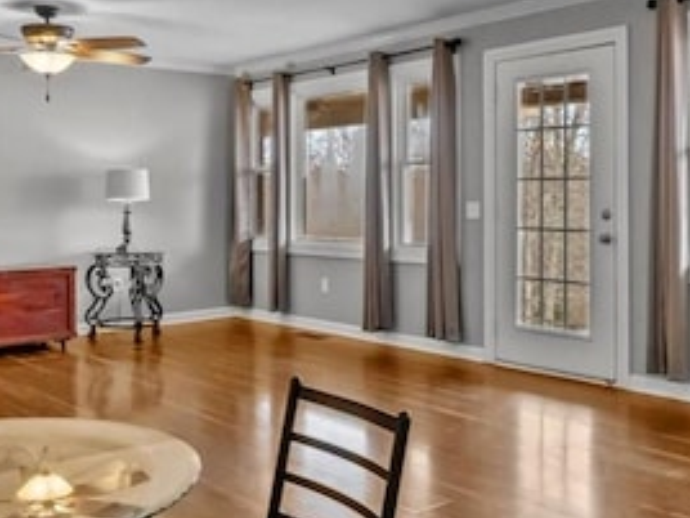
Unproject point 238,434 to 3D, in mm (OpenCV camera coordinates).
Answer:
(-543, 878, 4243)

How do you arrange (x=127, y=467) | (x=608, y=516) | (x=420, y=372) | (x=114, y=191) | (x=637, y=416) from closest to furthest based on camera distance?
(x=127, y=467), (x=608, y=516), (x=637, y=416), (x=420, y=372), (x=114, y=191)

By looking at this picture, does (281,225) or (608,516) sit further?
(281,225)

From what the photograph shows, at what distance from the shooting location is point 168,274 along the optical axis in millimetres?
7809

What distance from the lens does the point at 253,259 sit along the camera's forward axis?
814cm

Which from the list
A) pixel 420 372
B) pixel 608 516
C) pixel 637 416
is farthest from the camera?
pixel 420 372

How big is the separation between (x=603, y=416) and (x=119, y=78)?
5103 millimetres

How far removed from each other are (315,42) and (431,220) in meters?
1.91

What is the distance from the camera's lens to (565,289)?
5456 millimetres

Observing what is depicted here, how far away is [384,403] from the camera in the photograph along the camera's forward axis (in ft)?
15.8

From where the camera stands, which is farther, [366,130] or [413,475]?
[366,130]

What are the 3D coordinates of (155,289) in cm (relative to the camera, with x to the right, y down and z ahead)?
(-171, 27, 748)

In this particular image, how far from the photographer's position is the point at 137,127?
7.53 meters

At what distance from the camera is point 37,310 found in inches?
252

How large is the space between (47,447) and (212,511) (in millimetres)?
1419

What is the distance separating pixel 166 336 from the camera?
7120mm

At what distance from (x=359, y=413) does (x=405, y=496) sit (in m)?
1.64

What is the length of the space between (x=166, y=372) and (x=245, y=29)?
104 inches

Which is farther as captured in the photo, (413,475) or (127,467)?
(413,475)

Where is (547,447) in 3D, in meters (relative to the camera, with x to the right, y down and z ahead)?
(0.96, 0.89, 4.02)

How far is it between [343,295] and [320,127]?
5.03 ft

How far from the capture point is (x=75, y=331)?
6.65m

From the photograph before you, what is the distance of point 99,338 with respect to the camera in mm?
7045
